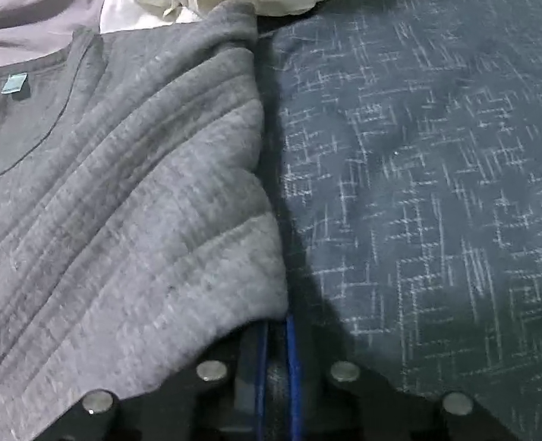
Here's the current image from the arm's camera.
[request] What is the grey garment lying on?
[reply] The grey garment is lying on a dark blue patterned cloth.
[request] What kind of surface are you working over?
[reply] It is a dark blue fabric surface with a pattern of pale crisscrossing lines.
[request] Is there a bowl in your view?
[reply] No, there is no bowl in view.
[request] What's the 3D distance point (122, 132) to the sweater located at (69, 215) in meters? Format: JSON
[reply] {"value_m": 0.048}
